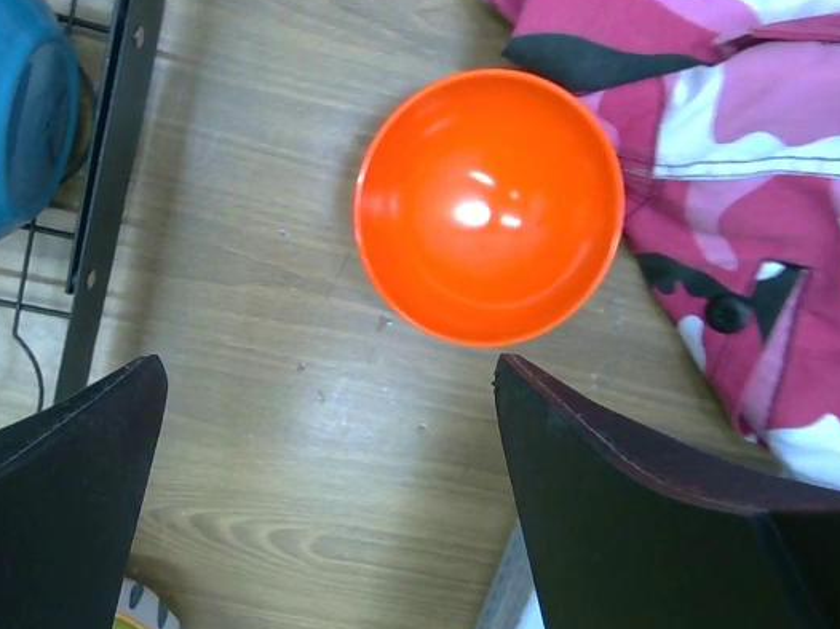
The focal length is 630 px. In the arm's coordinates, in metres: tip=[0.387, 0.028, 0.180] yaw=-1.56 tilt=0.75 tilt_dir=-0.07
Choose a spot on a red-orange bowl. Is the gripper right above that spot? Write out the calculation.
Red-orange bowl: pixel (492, 197)
Spot straight below the gripper: (313, 286)
Gap right in the picture ≈ 0.079 m
Gap up in the picture ≈ 0.043 m
Picture right, in the arm's axes = (cos(yaw), sin(yaw)) = (cos(-1.56), sin(-1.56)) = (0.011, -1.000)
Picture up, in the arm's axes = (-sin(yaw), cos(yaw)) = (1.000, 0.011)
Move = gap right × picture right + gap up × picture up = 0.079 × (0.011, -1.000) + 0.043 × (1.000, 0.011) = (0.044, -0.079) m
Goal = tip + move = (0.387, 0.028) + (0.044, -0.079) = (0.431, -0.051) m
Length of the move = √(0.044² + (-0.079)²) = 0.090 m
Lined up (within 0.02 m)? 0.090 ≥ 0.02, so no
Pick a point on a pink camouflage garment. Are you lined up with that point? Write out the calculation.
Pink camouflage garment: pixel (697, 21)
Spot straight below the gripper: (313, 286)
Gap right in the picture ≈ 0.157 m
Gap up in the picture ≈ 0.113 m
Picture right, in the arm's axes = (cos(yaw), sin(yaw)) = (cos(-1.56), sin(-1.56)) = (0.011, -1.000)
Picture up, in the arm's axes = (-sin(yaw), cos(yaw)) = (1.000, 0.011)
Move = gap right × picture right + gap up × picture up = 0.157 × (0.011, -1.000) + 0.113 × (1.000, 0.011) = (0.115, -0.156) m
Goal = tip + move = (0.387, 0.028) + (0.115, -0.156) = (0.502, -0.128) m
Length of the move = √(0.115² + (-0.156)²) = 0.194 m
Lined up (within 0.02 m)? 0.194 ≥ 0.02, so no
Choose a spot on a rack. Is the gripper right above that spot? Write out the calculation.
Rack: pixel (16, 308)
Spot straight below the gripper: (313, 286)
Gap right in the picture ≈ -0.142 m
Gap up in the picture ≈ -0.007 m
Picture right, in the arm's axes = (cos(yaw), sin(yaw)) = (cos(-1.56), sin(-1.56)) = (0.011, -1.000)
Picture up, in the arm's axes = (-sin(yaw), cos(yaw)) = (1.000, 0.011)
Move = gap right × picture right + gap up × picture up = -0.142 × (0.011, -1.000) + (-0.007) × (1.000, 0.011) = (-0.009, 0.142) m
Goal = tip + move = (0.387, 0.028) + (-0.009, 0.142) = (0.378, 0.170) m
Length of the move = √((-0.009)² + 0.142²) = 0.142 m
Lined up (within 0.02 m)? 0.142 ≥ 0.02, so no
